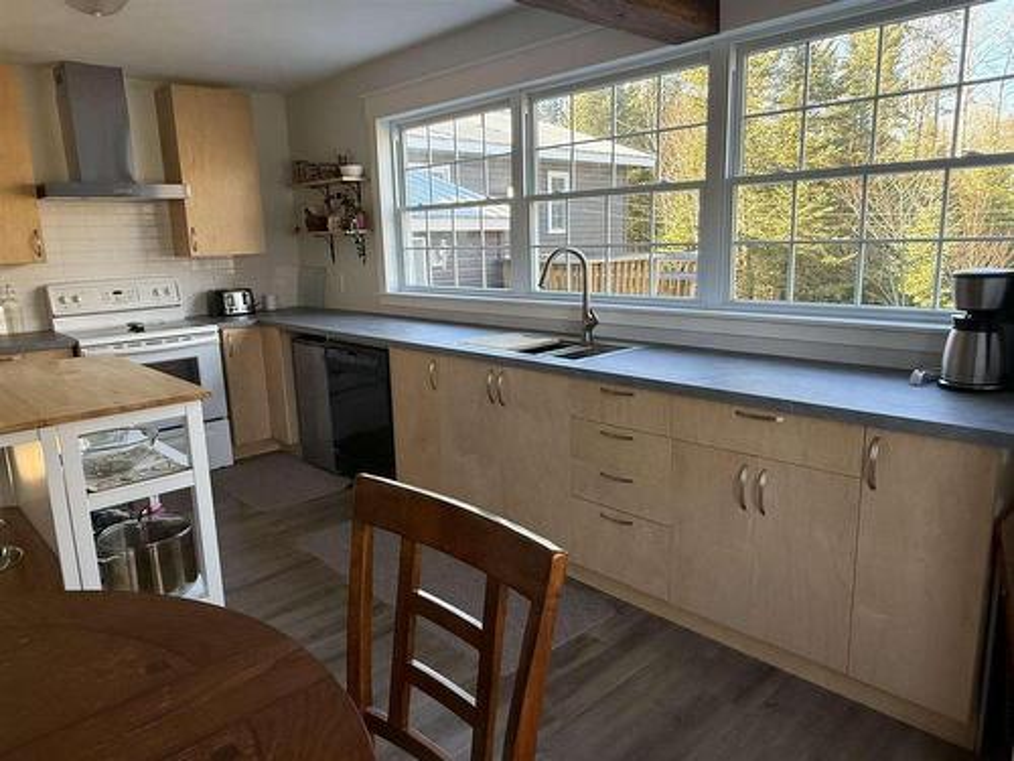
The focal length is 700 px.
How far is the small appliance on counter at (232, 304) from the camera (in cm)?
462.5
